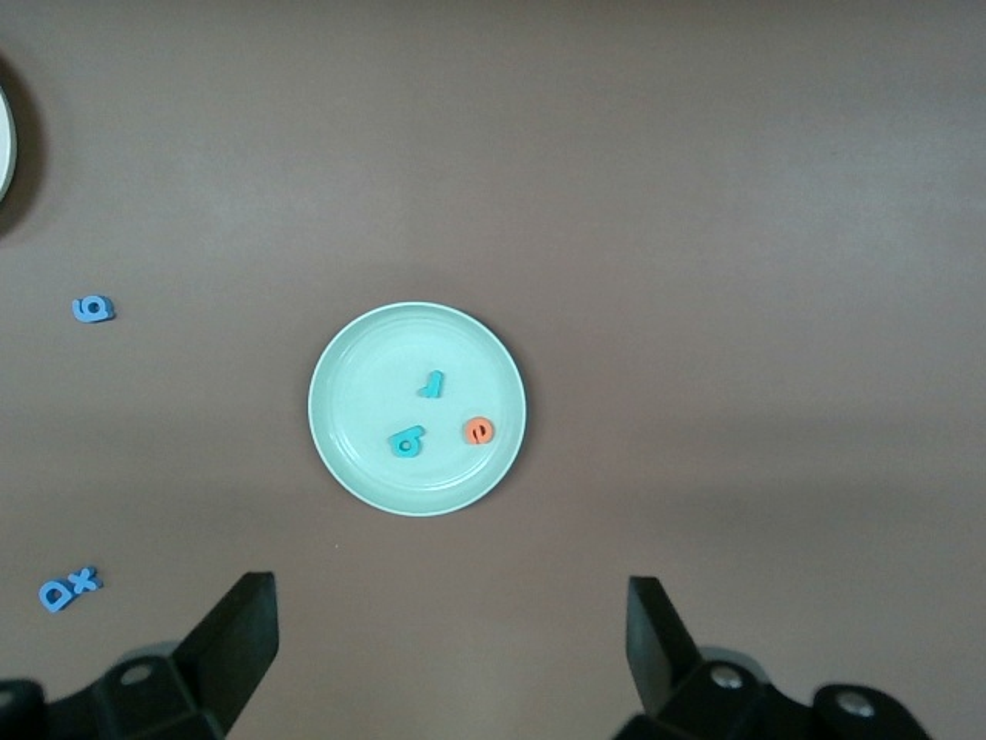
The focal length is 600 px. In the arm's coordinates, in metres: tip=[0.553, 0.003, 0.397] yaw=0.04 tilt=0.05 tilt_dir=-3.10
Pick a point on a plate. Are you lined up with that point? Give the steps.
Plate: at (416, 393)
Going straight down, the gripper lands at: (503, 388)
Gap right in the image ≈ -0.081 m
Gap up in the image ≈ -0.005 m
Image right, in the arm's axes = (cos(yaw), sin(yaw)) = (cos(0.04), sin(0.04)) = (0.999, 0.040)
Image up, in the arm's axes = (-sin(yaw), cos(yaw)) = (-0.040, 0.999)
Move = gap right × image right + gap up × image up = -0.081 × (0.999, 0.040) + (-0.005) × (-0.040, 0.999) = (-0.081, -0.008) m
New position = tip + move = (0.553, 0.003) + (-0.081, -0.008) = (0.472, -0.005) m
Distance to move = √((-0.081)² + (-0.008)²) = 0.081 m
Lined up (within 0.02 m)? 0.081 ≥ 0.02, so no
